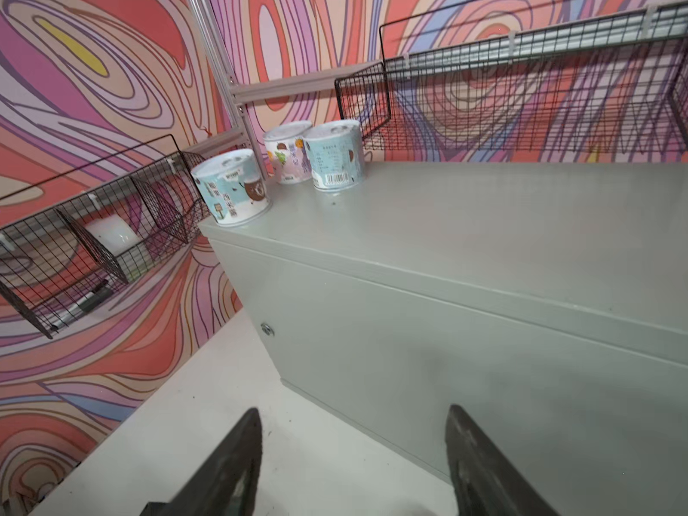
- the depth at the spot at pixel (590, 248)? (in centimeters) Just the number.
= 19.7
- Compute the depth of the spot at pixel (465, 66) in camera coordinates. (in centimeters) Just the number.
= 42.0
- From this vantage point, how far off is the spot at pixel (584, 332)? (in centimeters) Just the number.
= 17.1
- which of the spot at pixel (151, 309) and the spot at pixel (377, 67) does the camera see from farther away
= spot at pixel (151, 309)
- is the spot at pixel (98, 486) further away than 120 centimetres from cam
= nope
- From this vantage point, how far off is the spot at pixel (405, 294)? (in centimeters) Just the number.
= 23.9
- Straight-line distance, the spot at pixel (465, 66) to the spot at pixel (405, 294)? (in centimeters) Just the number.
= 36.6
